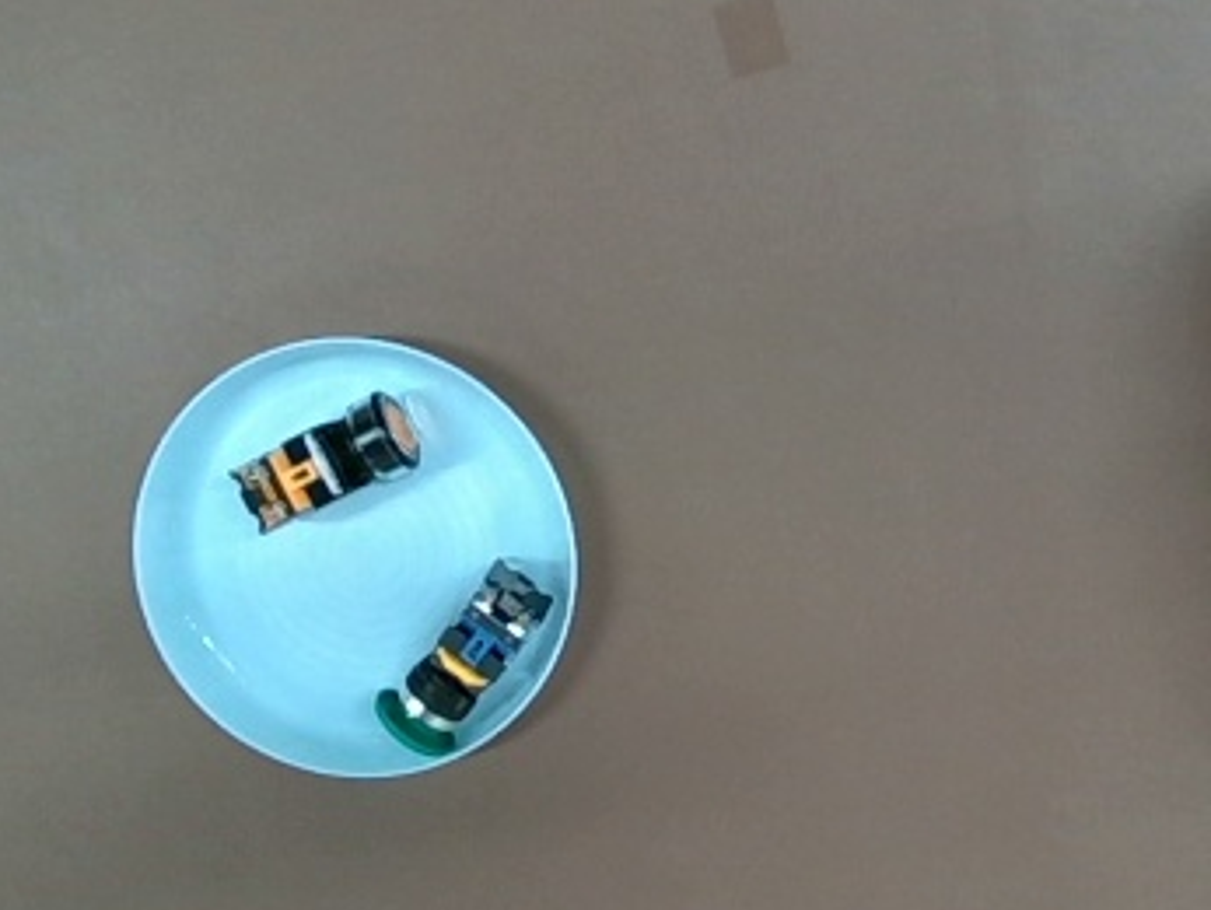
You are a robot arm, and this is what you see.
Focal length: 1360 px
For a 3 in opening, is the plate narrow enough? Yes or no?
no
